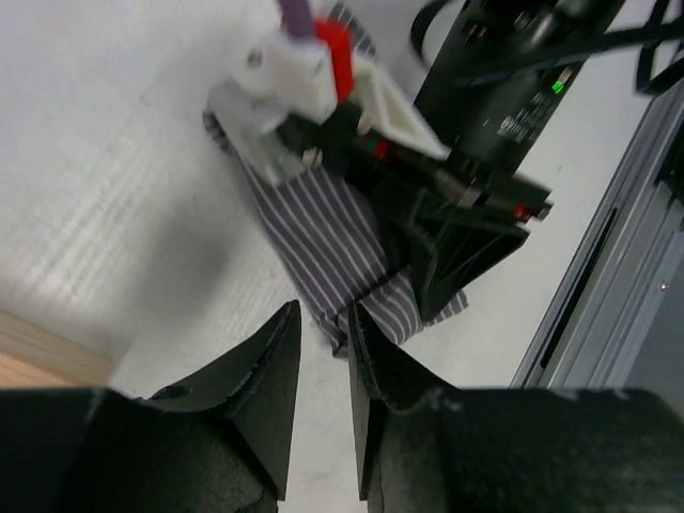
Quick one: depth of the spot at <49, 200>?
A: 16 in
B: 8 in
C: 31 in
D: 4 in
B

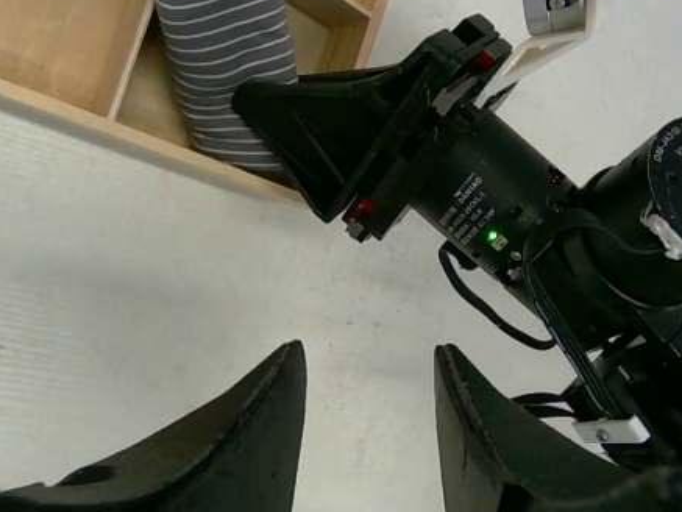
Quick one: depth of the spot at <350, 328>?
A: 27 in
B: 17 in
B

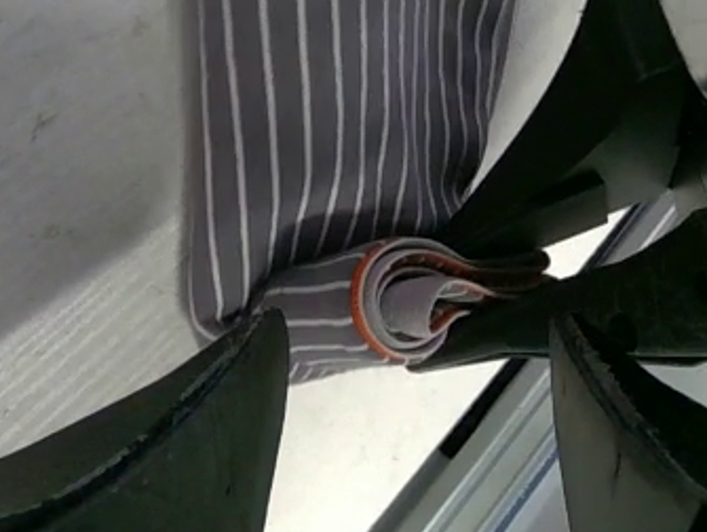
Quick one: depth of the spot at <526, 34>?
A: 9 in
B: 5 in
A

